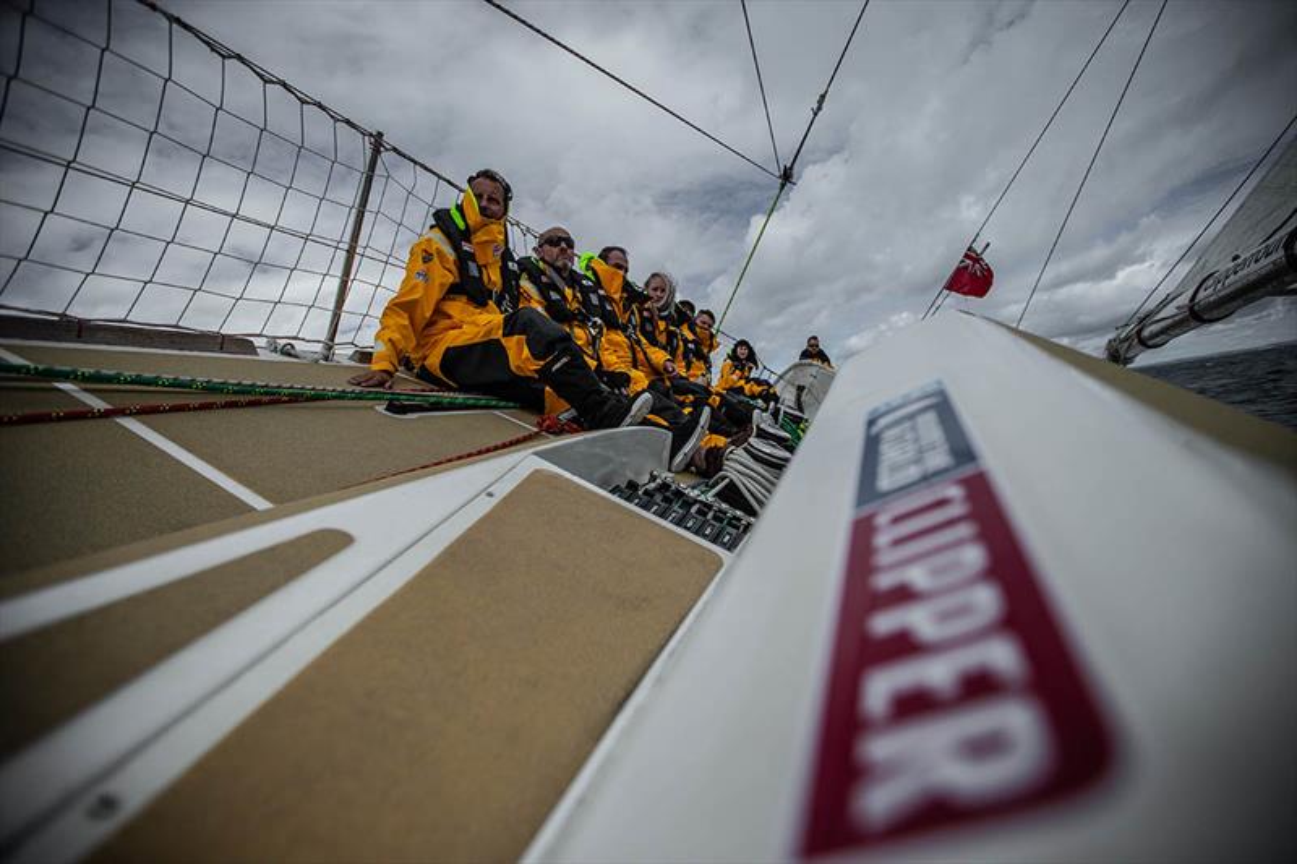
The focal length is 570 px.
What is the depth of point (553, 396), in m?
2.237
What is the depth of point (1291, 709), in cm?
50.8
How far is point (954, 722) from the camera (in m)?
0.517
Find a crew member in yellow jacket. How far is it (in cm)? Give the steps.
Pixel: (483, 320)
Endpoints: (412, 248), (594, 427)
Apparent size = √((594 − 412)² + (427 − 248)²) = 255 px
Actual size ≈ 98.1 cm
Distance from the camera = focal length × actual size ÷ apparent size = 570 × 98.1 ÷ 255 = 219.3 cm
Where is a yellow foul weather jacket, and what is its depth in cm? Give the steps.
Pixel: (448, 307)
Endpoints: (415, 363), (488, 219)
Apparent size = √((488 − 415)² + (363 − 219)²) = 161 px
Actual size ≈ 63.5 cm
Distance from the camera = focal length × actual size ÷ apparent size = 570 × 63.5 ÷ 161 = 224.8 cm
